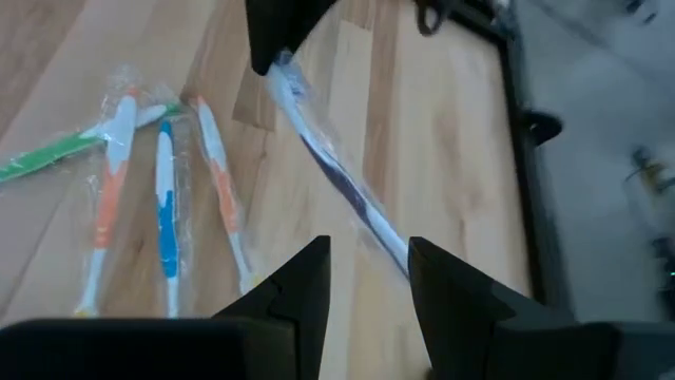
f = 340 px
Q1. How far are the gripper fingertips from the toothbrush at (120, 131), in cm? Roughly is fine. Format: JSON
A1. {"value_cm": 23}

